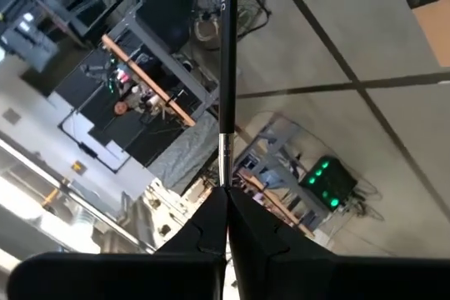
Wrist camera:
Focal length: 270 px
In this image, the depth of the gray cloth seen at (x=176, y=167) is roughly 430 cm.
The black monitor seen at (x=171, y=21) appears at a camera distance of 251 cm.
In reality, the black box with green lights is 56 cm wide.
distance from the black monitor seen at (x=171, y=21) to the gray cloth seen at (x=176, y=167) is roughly 232 cm
